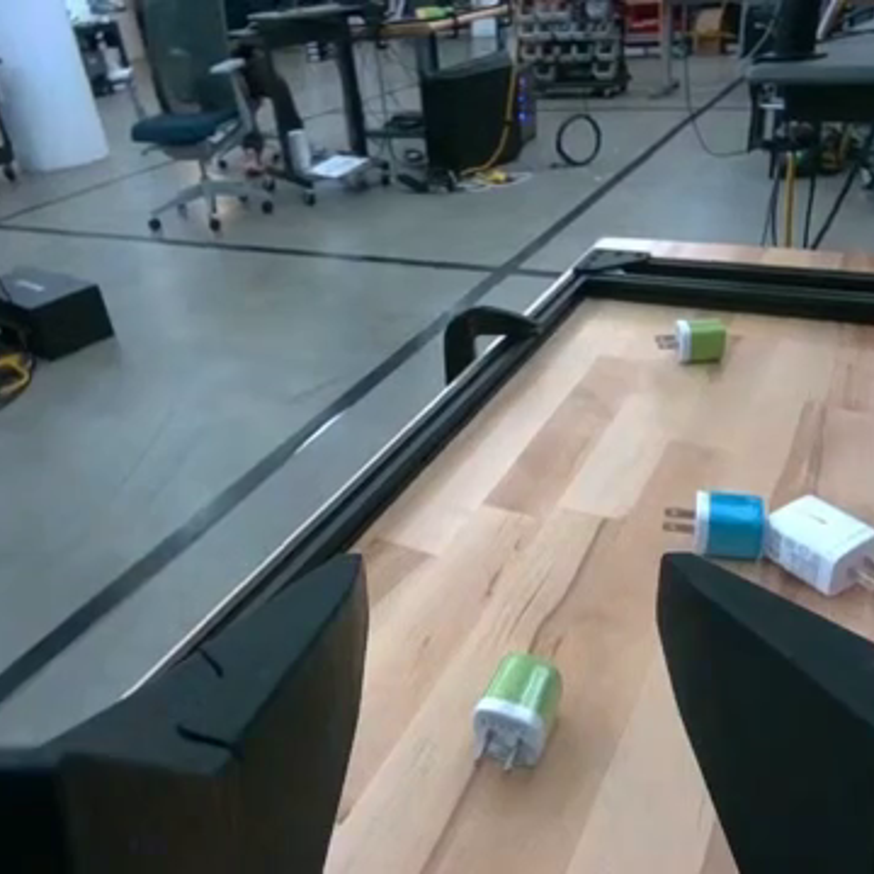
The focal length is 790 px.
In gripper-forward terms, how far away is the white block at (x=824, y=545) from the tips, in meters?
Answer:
That'd be 0.252 m.
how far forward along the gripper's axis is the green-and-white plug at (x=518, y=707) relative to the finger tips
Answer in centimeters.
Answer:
Around 16.7 cm to go.
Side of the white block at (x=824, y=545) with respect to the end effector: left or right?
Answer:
Easy: right.
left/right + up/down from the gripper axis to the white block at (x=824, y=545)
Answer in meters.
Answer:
The alignment correction needed for the white block at (x=824, y=545) in the gripper's own frame is 0.176 m right and 0.124 m down.
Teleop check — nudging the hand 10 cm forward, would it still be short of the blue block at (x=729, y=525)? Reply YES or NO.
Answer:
YES
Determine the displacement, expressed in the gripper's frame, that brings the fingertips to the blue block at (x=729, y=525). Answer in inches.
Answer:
In the gripper frame, the offset from the fingertips to the blue block at (x=729, y=525) is 5.5 in right, 5.0 in down and 11.0 in forward.
